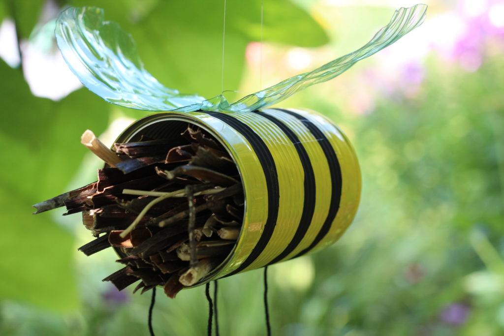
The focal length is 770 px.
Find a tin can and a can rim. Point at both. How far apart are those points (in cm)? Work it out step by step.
Tin can: at (275, 179), depth ~ 33.0 cm
Can rim: at (222, 142), depth ~ 31.8 cm
Gap in the image plane ~ 2.7 cm
Depth gap = 33.0 - 31.8 = 1.2 cm
Straight-line distance = sqrt(gap in the image plane**2 + depth gap**2) = sqrt(2.7**2 + 1.2**2) = 3.0 cm
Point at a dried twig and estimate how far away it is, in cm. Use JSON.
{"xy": [99, 148], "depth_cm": 33.7}
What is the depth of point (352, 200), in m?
0.394
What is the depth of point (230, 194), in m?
0.327
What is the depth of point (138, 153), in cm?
33.7
